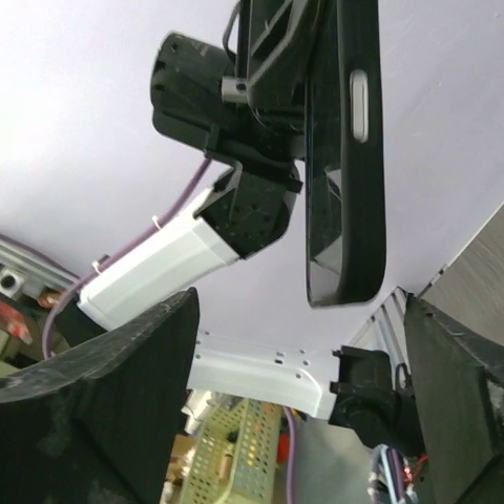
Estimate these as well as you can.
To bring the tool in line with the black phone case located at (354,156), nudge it right.
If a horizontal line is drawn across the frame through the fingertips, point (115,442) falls below it.
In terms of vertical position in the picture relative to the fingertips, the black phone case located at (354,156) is further up.
